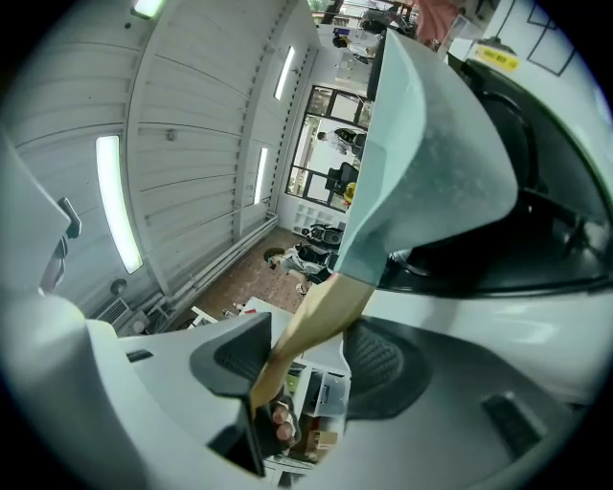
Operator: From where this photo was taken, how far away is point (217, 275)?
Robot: ~7.7ft
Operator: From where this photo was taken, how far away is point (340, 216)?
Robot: ~12.8ft
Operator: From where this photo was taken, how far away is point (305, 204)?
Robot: ~13.0ft
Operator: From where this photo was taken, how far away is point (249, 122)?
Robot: ~6.5ft
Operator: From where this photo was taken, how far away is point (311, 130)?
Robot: ~10.6ft
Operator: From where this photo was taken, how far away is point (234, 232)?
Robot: ~10.2ft
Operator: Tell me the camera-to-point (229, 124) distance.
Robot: ~5.8ft
